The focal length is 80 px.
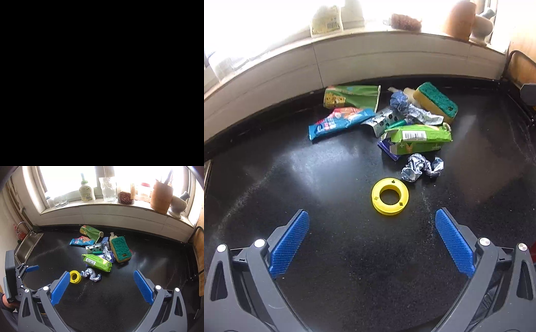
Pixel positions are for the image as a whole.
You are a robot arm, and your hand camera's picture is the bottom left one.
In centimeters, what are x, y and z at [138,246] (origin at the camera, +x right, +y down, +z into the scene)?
(18.4, -1.7, 37.2)

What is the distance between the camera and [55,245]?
17.84 inches

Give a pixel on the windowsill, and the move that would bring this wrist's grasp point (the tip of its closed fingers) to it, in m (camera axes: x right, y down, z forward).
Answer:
(109, 203), offset (0.032, -0.253, 0.188)

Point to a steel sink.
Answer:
[27,247]

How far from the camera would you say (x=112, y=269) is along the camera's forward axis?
0.325 m

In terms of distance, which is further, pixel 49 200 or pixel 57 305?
pixel 49 200

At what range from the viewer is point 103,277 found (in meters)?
0.308

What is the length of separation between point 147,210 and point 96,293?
0.412 m

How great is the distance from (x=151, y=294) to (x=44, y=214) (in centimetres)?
74.4

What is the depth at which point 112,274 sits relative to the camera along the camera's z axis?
1.020ft

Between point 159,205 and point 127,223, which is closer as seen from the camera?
point 159,205

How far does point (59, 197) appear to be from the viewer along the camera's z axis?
387 mm

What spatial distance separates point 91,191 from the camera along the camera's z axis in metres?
0.313

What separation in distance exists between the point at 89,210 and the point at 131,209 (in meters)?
0.214

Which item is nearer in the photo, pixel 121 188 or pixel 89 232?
pixel 121 188

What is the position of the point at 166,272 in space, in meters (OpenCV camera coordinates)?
(0.300, 0.111, 0.267)

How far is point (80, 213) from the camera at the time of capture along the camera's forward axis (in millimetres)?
402

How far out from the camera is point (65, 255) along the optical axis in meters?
0.398

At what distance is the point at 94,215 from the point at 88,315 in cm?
47.0
